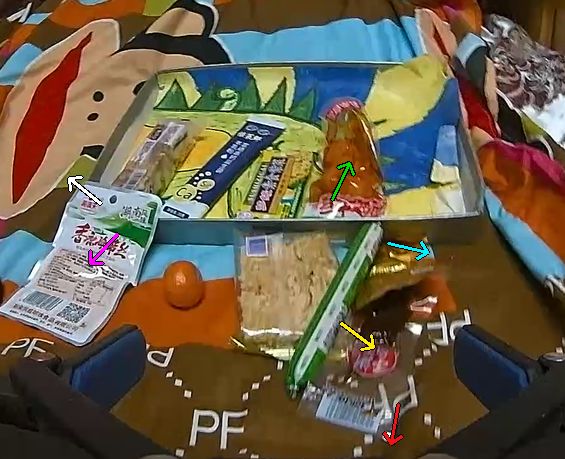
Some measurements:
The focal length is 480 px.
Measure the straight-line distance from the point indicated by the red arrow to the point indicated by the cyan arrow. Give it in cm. 17.3 centimetres
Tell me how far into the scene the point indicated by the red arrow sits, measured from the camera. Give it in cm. 22.4 centimetres
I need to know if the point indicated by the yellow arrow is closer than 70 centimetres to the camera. Yes
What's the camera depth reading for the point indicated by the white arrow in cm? 46.2 centimetres
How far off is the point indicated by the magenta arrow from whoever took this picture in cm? 38.0 centimetres
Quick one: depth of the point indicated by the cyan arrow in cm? 35.9 centimetres
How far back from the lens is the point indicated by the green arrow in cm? 40.8 centimetres
